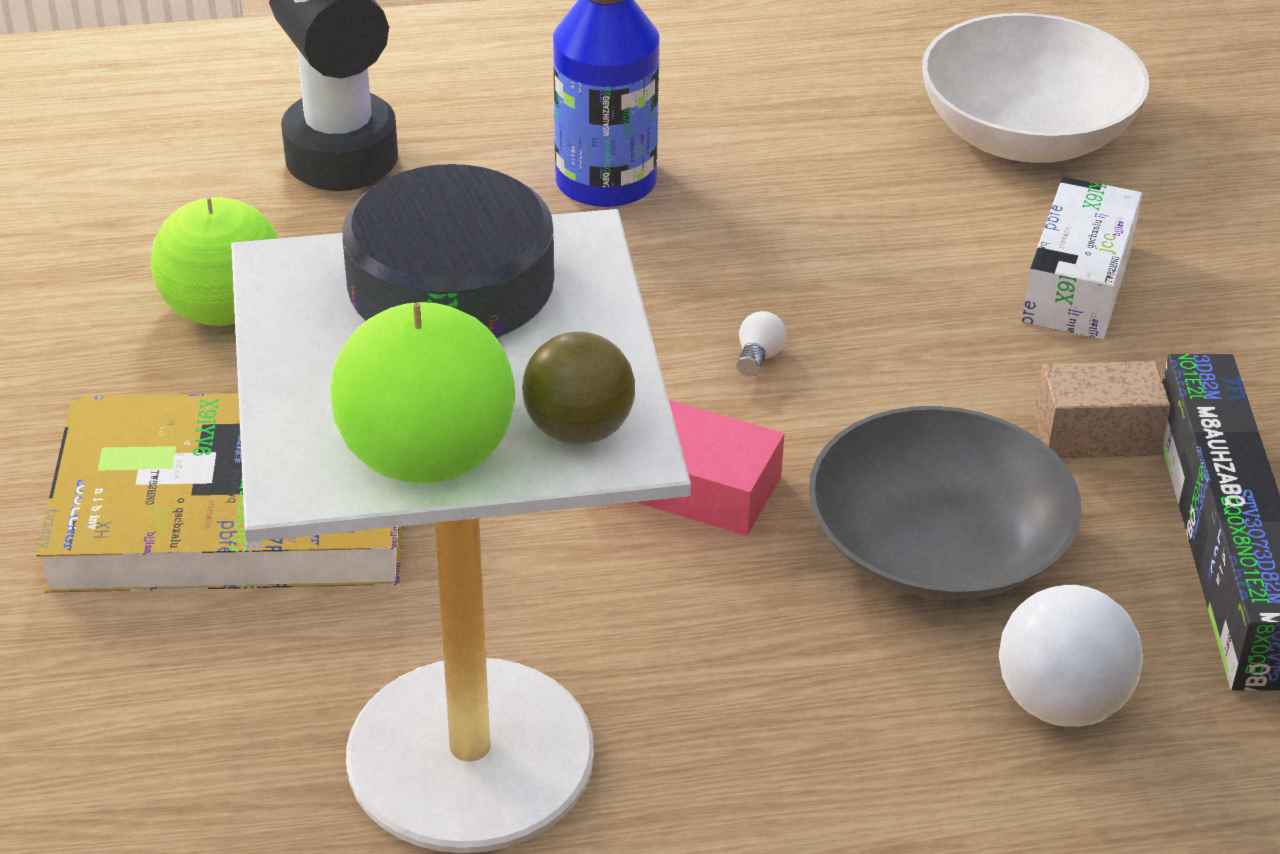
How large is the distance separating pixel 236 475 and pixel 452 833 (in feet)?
0.821

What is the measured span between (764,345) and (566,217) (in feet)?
1.029

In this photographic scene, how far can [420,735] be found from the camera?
1.064 metres

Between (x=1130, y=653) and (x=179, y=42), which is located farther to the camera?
(x=179, y=42)

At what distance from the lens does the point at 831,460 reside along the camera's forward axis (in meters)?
1.181

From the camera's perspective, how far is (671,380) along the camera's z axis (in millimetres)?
1272

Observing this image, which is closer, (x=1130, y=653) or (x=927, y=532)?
(x=1130, y=653)

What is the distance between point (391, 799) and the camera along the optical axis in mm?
1035

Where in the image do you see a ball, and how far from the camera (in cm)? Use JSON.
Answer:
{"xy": [578, 388], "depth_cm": 83.3}

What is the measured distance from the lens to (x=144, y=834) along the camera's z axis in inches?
40.48

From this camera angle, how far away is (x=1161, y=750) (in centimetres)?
107.2

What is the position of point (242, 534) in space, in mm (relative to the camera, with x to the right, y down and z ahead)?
(-200, 54, 1137)

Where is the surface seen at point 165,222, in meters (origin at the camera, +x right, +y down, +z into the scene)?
(-0.268, -0.116, 1.281)

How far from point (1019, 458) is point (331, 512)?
18.77 inches

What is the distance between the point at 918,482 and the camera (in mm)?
1202

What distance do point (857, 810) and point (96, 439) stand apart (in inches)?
17.56

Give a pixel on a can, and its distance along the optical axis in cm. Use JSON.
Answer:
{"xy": [451, 245], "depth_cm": 89.8}

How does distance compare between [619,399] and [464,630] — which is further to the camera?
[464,630]

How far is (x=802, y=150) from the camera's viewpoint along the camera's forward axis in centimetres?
144.4
